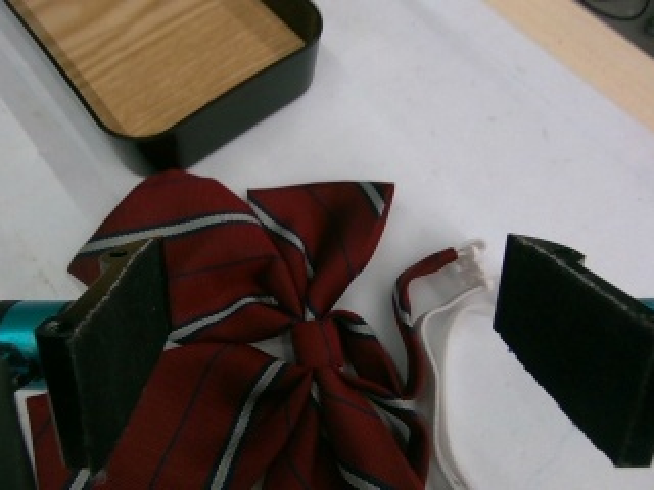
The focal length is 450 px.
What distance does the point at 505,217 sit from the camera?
0.621 ft

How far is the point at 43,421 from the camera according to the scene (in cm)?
13.1

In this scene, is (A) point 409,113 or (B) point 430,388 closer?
(B) point 430,388

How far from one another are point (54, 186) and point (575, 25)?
0.287m

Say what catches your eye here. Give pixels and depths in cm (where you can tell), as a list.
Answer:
- wooden floor [160,45]: 19.0 cm
- striped dark red bow tie [262,337]

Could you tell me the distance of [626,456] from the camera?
0.073m

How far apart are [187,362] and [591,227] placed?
0.168 meters

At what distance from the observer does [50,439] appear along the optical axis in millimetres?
128

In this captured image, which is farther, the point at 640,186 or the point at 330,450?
the point at 640,186

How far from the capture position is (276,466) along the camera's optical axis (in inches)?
5.37

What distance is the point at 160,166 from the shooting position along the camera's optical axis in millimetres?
168

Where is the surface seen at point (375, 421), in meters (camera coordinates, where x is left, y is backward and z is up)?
(-0.014, -0.136, -0.054)

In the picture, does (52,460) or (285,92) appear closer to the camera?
(52,460)

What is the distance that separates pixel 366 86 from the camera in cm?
20.6

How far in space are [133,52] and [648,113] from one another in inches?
10.16

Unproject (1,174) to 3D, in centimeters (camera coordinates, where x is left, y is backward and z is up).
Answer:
(13.3, -16.9, 2.9)

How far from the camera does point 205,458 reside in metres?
0.135

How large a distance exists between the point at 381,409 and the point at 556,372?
6.7cm
